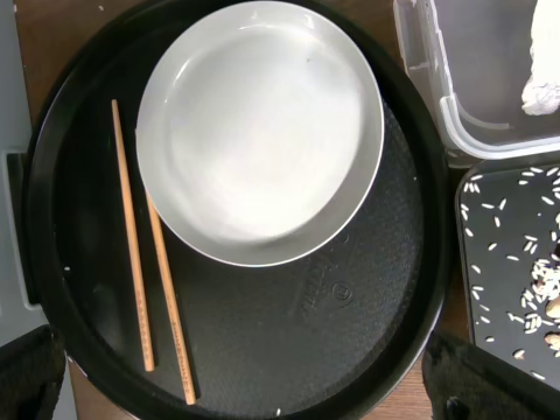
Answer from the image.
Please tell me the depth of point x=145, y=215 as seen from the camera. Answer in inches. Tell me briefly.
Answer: Somewhere near 12.7 inches.
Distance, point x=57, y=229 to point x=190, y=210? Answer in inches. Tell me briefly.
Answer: 6.0 inches or so.
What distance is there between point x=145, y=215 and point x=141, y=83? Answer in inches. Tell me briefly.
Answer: Looks like 4.5 inches.
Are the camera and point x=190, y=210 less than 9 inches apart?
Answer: no
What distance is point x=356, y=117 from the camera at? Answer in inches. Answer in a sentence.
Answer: Point x=356, y=117 sits about 10.7 inches away.
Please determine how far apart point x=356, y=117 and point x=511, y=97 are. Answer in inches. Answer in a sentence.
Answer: It comes to 3.7 inches.
